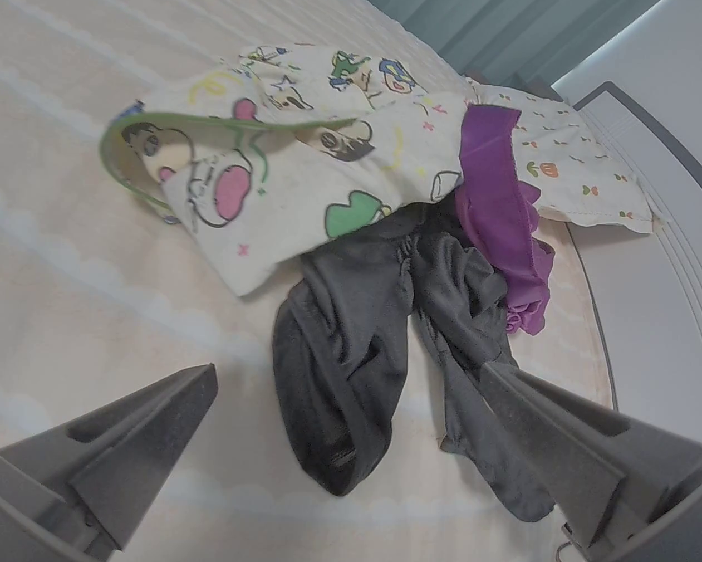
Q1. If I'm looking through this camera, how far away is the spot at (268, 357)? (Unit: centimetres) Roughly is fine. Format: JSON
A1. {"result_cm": 17}

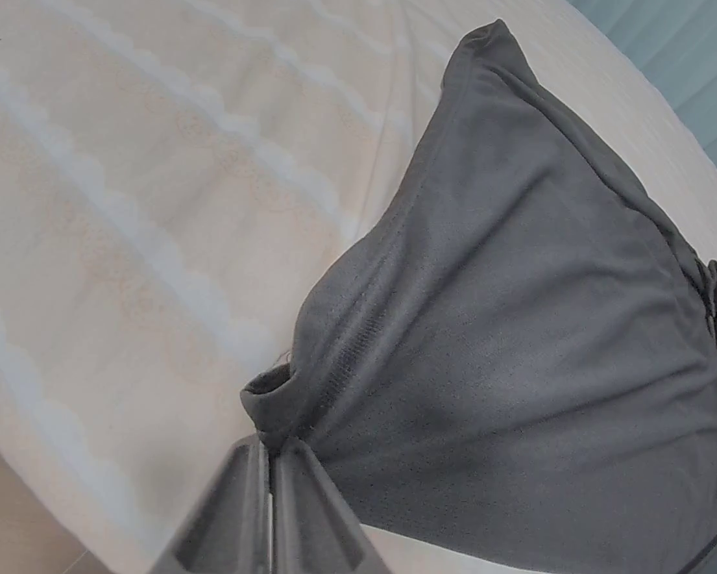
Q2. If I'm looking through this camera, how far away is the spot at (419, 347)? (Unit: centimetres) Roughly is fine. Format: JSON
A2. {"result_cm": 15}

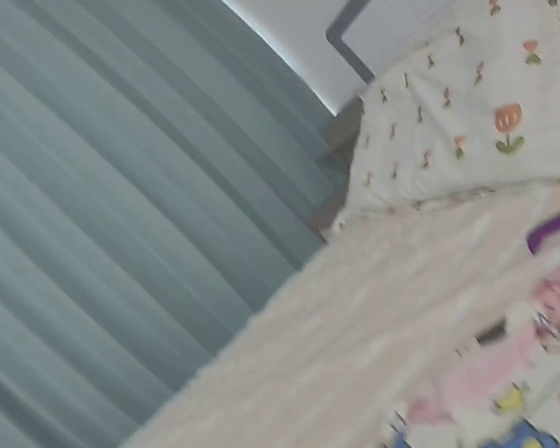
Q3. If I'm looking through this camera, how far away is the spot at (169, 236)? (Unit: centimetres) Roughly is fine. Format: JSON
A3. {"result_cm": 127}

